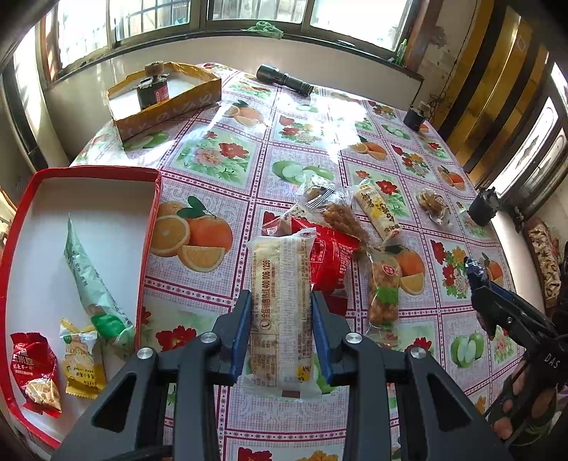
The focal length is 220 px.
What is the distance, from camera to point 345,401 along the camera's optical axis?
153 millimetres

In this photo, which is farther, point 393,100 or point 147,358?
point 393,100

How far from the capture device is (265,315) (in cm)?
10.8

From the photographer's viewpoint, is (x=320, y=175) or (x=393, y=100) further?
(x=393, y=100)

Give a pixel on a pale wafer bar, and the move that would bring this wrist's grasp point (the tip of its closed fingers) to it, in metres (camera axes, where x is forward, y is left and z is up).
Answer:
[282,305], offset (-0.022, -0.001, 0.001)

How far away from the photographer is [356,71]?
0.905 meters

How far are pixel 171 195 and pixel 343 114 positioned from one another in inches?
16.64

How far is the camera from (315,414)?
0.145 meters

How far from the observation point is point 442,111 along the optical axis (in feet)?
3.211

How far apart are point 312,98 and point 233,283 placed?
499 millimetres

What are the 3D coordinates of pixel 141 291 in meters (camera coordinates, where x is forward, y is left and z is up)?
(0.134, 0.103, -0.038)

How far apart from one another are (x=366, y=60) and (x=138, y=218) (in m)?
1.327

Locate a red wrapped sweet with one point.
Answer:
[34,368]

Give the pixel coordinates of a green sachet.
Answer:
(90, 283)

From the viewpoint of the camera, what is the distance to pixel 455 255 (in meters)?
0.263

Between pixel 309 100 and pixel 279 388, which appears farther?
pixel 309 100

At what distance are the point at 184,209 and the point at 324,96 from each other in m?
0.495

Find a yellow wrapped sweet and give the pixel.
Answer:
[82, 357]

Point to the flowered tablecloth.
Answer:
(212, 160)

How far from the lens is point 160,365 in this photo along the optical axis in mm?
63

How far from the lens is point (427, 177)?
357mm

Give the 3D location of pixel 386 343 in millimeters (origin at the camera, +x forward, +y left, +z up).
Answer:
(187, -107, -106)
